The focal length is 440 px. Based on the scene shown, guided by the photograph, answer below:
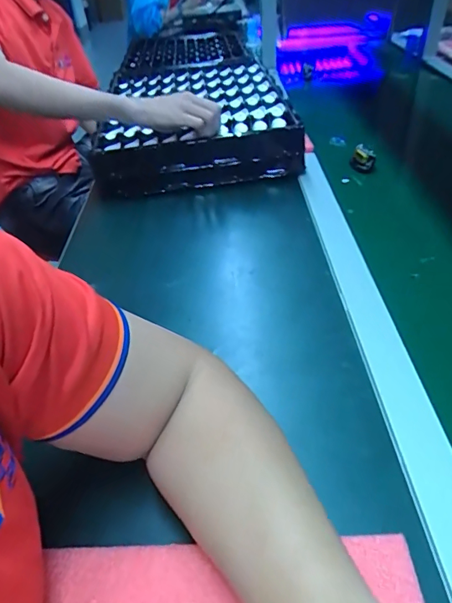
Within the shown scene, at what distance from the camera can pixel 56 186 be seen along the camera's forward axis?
104.8cm

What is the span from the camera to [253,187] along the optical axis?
2.380ft

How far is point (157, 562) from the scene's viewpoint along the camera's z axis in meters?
0.291

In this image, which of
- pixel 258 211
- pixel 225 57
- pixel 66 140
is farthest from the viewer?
pixel 225 57

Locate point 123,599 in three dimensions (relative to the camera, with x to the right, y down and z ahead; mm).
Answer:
(-64, 187, 278)

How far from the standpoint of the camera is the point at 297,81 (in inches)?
57.06

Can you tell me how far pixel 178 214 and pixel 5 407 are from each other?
0.531m

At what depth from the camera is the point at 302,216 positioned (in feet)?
2.103

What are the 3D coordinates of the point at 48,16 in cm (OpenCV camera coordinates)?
(-39.2, -62.9, 98.0)

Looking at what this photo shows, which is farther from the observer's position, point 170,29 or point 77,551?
point 170,29

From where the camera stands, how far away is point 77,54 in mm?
1167

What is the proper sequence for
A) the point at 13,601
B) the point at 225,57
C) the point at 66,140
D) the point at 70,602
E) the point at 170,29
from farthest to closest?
1. the point at 170,29
2. the point at 225,57
3. the point at 66,140
4. the point at 70,602
5. the point at 13,601

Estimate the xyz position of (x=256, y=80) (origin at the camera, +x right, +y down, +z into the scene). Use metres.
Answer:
(0.063, -0.463, 0.932)

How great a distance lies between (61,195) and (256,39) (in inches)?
36.92

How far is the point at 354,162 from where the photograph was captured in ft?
2.498

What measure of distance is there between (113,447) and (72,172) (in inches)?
37.06

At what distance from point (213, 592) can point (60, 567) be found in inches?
4.10

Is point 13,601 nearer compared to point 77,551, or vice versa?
point 13,601

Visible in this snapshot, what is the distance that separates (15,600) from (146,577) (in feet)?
0.294

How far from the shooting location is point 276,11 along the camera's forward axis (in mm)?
1235

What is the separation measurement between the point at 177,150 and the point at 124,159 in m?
0.087

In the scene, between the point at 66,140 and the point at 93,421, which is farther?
the point at 66,140

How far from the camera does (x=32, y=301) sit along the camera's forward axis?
239mm
